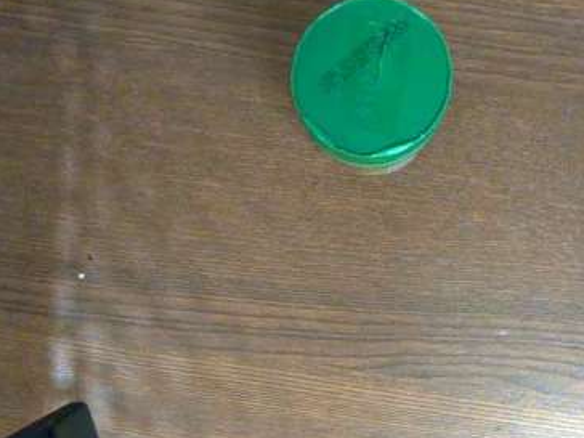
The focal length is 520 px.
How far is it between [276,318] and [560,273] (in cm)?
16.5

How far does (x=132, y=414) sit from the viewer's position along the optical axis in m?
0.319

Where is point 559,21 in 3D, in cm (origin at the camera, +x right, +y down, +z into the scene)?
(14.9, -11.1, 27.9)

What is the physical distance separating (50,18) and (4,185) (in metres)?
0.101

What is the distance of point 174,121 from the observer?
31.4cm

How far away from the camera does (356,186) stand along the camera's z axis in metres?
0.297

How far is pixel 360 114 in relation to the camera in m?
0.211

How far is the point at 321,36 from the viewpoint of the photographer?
0.214 m

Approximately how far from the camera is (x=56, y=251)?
0.326 meters

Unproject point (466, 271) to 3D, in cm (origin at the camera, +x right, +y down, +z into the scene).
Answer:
(9.9, 3.0, 28.7)

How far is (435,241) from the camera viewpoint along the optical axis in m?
0.290

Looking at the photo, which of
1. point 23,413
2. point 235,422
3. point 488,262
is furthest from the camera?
point 23,413

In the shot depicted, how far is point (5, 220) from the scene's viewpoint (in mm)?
331

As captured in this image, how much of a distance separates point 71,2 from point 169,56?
0.066 m

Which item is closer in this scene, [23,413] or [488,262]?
[488,262]

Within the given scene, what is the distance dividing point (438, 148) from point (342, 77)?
0.101 m

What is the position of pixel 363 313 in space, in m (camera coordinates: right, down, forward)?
(0.042, 0.055, 0.296)

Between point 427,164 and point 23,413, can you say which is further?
point 23,413

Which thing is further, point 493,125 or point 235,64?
point 235,64

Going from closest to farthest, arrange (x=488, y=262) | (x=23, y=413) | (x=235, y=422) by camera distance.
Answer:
1. (x=488, y=262)
2. (x=235, y=422)
3. (x=23, y=413)

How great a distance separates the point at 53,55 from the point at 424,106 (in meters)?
0.230

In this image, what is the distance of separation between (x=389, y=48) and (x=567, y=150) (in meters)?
0.137

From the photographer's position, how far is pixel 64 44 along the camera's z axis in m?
0.325
